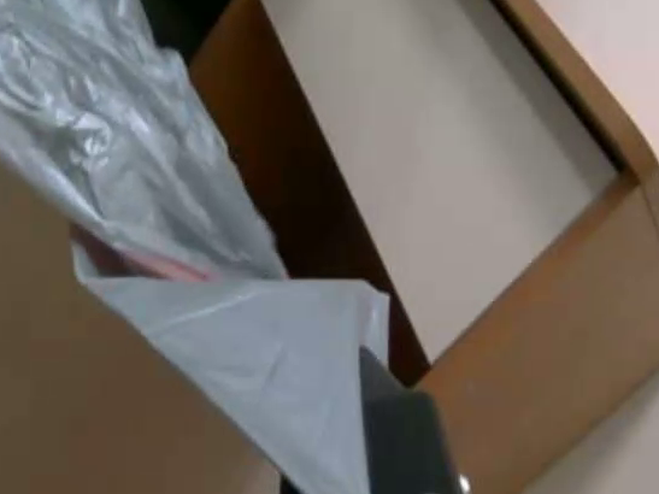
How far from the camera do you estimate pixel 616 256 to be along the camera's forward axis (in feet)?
1.261

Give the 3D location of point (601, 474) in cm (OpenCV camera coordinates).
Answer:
(28.5, 17.9, 60.5)

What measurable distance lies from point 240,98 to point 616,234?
440 mm

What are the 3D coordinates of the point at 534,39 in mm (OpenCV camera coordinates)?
(131, -99, 384)

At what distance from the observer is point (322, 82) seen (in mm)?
506

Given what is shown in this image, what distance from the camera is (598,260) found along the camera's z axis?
375 millimetres

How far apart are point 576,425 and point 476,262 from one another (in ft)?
0.913

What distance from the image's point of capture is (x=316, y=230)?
88.7 centimetres

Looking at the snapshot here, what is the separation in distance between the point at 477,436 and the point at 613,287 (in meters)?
0.139

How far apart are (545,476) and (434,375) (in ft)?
1.069

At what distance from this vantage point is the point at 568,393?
1.675ft

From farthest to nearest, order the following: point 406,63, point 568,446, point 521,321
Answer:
point 568,446 → point 406,63 → point 521,321

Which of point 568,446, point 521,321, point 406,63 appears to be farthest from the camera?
point 568,446

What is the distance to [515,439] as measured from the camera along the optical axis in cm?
52.8

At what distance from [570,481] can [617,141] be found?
15.04 inches

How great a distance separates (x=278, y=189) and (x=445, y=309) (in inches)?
17.30

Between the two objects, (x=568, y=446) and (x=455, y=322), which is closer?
(x=455, y=322)

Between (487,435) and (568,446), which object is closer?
(487,435)

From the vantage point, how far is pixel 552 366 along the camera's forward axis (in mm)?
458

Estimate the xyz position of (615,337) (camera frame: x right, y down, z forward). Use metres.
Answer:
(0.233, 0.056, 0.478)

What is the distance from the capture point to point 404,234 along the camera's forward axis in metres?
0.425

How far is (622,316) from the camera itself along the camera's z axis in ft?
1.493
